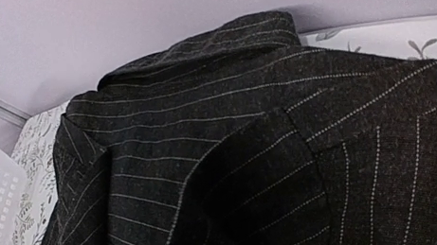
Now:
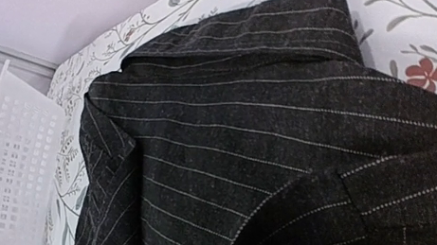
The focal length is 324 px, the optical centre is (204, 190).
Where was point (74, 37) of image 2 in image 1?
[45, 95]
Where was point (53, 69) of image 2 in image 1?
[24, 119]
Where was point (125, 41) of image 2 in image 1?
hidden
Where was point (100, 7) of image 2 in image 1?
[70, 74]
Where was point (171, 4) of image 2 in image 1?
hidden
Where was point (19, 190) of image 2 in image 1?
out of view
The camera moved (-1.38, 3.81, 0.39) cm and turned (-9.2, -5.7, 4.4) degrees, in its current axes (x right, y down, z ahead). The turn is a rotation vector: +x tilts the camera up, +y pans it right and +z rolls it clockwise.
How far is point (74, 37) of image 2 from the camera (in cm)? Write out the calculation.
Match in image 1: (45, 95)
Lens distortion: too large to triangulate
Depth by eye ≈ 43.5 cm
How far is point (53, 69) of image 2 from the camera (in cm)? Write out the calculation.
Match in image 1: (24, 119)
Lens distortion: too large to triangulate
Depth by eye ≈ 60.3 cm
